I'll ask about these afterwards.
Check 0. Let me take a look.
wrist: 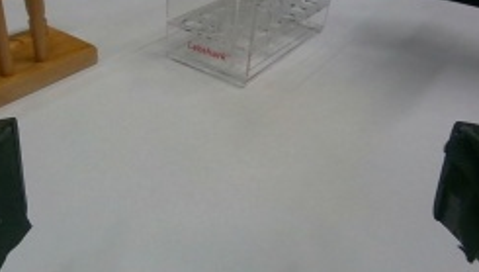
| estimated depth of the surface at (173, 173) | 243 millimetres |
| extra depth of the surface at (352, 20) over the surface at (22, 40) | 159 millimetres |
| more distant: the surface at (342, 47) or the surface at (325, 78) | The surface at (342, 47) |
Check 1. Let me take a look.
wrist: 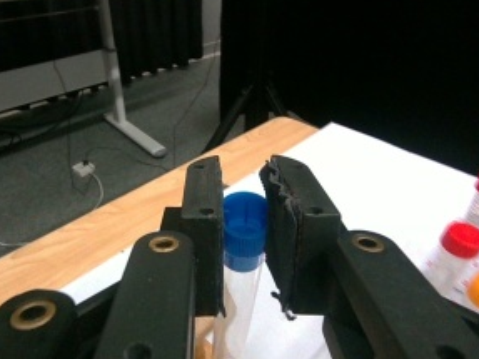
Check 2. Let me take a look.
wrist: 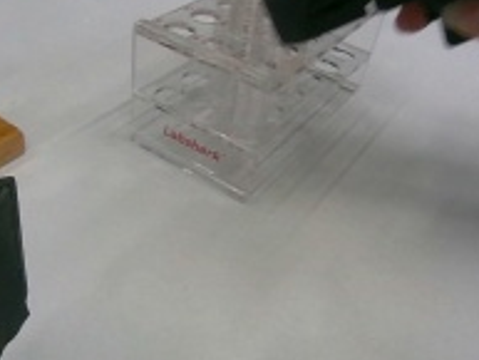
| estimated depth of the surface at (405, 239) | 282 millimetres |
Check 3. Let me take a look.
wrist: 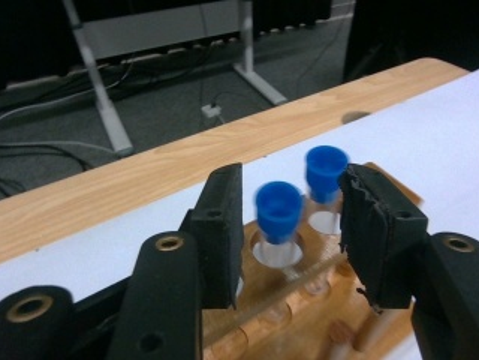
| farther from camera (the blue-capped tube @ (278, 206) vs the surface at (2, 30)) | The surface at (2, 30) |
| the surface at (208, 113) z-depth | 1493 millimetres |
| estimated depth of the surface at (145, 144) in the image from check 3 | 1375 millimetres |
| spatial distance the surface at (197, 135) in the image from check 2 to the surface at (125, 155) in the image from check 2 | 46 millimetres |
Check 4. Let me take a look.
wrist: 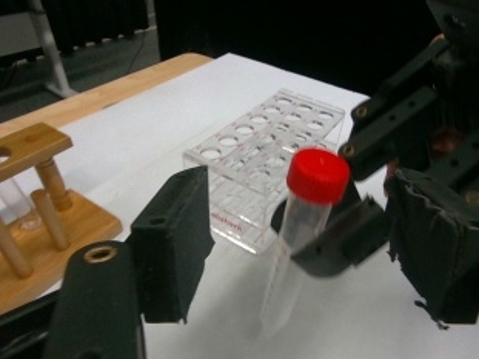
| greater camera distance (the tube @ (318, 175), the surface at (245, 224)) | The surface at (245, 224) |
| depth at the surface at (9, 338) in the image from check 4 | 68 millimetres |
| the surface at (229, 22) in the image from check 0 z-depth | 313 millimetres |
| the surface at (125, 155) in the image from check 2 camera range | 301 millimetres |
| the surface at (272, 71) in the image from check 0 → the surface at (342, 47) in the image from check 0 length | 94 millimetres |
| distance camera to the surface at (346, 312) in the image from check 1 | 71 millimetres |
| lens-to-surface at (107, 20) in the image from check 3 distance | 1366 millimetres |
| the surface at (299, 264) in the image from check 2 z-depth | 258 millimetres |
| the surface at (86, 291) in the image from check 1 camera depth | 315 millimetres |
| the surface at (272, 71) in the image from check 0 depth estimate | 359 millimetres |
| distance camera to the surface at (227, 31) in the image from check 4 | 1423 millimetres |
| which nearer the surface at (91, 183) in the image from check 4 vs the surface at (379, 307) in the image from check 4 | The surface at (379, 307) in the image from check 4 |
